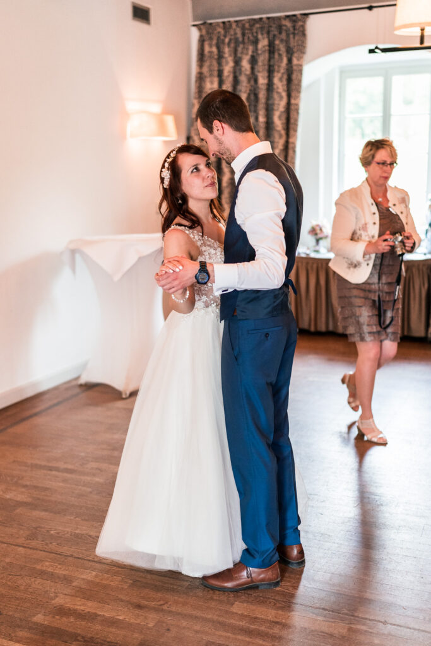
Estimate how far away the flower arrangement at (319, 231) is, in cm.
666.8
